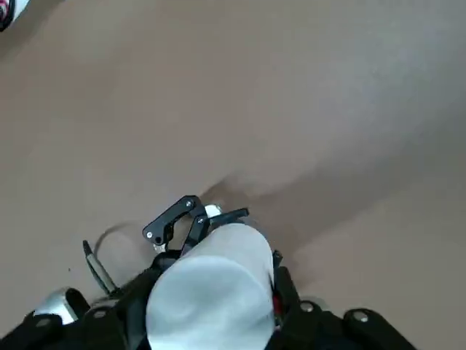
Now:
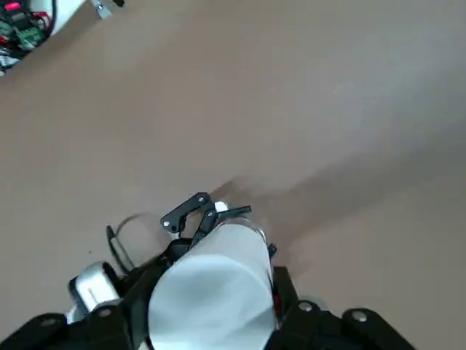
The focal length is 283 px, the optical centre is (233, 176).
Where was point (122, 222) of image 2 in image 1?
[102, 235]
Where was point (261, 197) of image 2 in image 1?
[258, 198]
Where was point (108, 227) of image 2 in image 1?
[85, 242]
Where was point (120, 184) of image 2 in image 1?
[96, 192]
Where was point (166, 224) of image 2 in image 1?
[149, 235]
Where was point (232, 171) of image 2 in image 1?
[223, 171]
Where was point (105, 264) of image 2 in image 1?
[69, 292]
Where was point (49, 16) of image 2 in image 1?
[7, 3]
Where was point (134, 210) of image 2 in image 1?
[113, 220]
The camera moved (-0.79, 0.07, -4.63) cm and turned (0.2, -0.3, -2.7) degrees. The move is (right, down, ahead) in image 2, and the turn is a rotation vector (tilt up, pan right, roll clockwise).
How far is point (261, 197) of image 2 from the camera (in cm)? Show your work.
Match in image 1: (258, 198)
Lens distortion: small
Without the rotation = (258, 198) rotated by (-0.2, 0.3, 2.7) degrees = (258, 200)
Shift in x = 258 - 261 = -3 px, too small to triangulate
Depth ~ 34.9 cm
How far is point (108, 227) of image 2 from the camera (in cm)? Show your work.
Match in image 1: (85, 242)
Lens distortion: small
Without the rotation = (85, 242) rotated by (-0.2, 0.3, 2.7) degrees = (84, 236)
Shift in x = 84 - 108 = -24 px
Pixels from centre = 84 - 233 = -149 px
Depth = (focal length * move right - pixels from centre * move ahead) / shift = (283 * (-0.79) - (-149) * (-4.63)) / (-24) = (-223.57 - 689.87) / (-24) = -913.44 / (-24) = 38.1 cm
